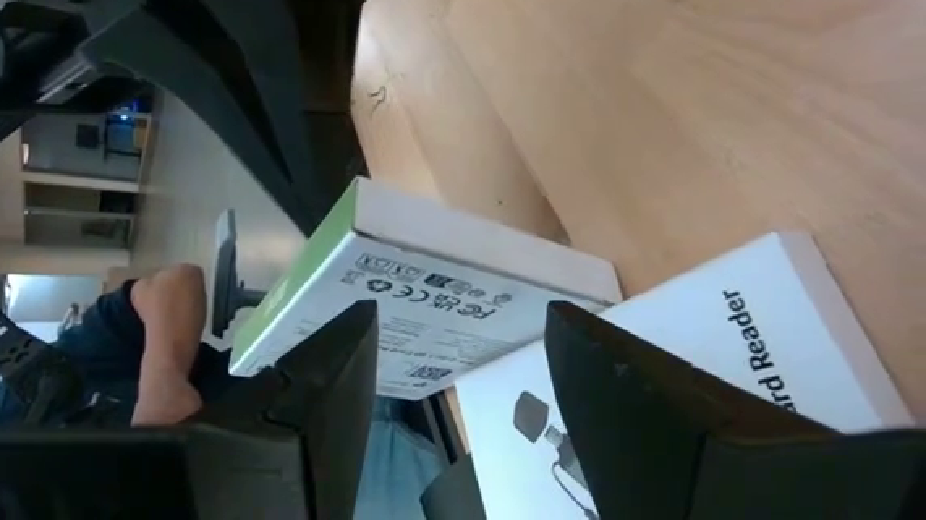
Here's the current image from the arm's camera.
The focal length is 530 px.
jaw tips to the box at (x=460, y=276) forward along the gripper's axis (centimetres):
2.1
